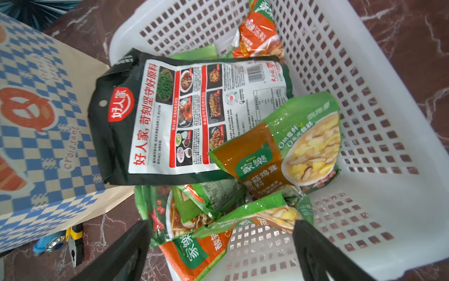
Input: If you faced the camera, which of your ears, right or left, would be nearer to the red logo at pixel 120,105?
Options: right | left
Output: right
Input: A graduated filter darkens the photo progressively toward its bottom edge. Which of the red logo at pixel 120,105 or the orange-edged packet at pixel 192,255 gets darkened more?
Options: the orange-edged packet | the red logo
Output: the orange-edged packet
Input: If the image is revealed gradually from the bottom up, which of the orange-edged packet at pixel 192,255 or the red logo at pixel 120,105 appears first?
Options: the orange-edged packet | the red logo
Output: the orange-edged packet
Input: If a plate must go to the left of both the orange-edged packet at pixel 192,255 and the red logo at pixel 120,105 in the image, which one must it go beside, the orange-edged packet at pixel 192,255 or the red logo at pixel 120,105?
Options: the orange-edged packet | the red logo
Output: the red logo
